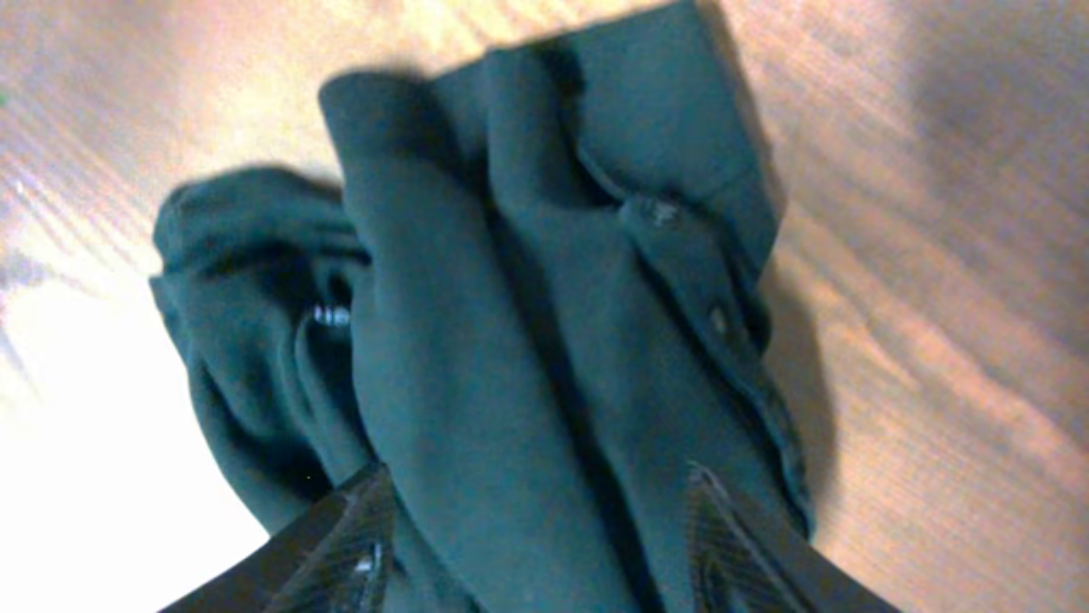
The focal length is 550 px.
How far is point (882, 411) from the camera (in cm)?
22.3
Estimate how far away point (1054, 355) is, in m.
0.214
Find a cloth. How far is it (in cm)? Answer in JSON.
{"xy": [473, 320], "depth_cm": 16.5}
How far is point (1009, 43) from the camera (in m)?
0.213
